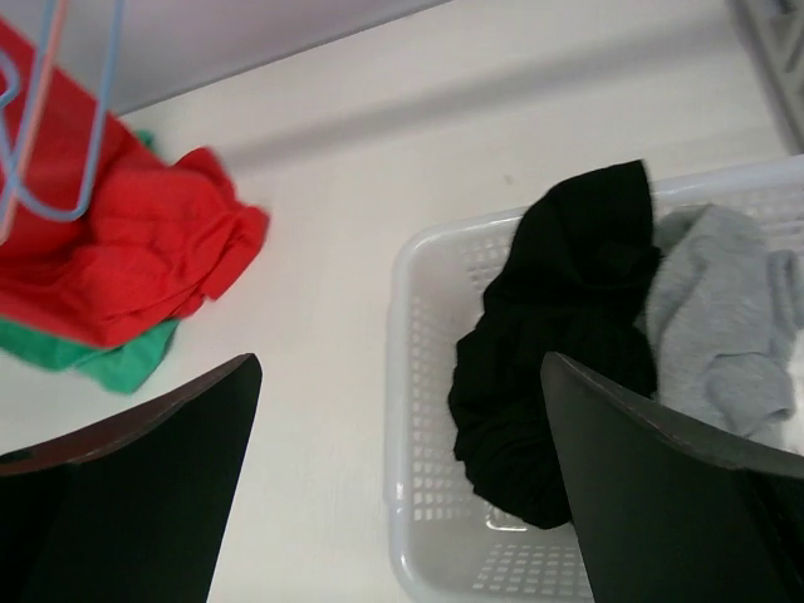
Sweeping your eyes across from the left edge, would the grey garment located at x=724, y=313 be seen after or before the midpoint?
a: after
b: before
-> a
Which way should a virtual pan shift the view, right or left, so that the grey garment located at x=724, y=313 drifts toward the centre?
a: right
b: left
-> a
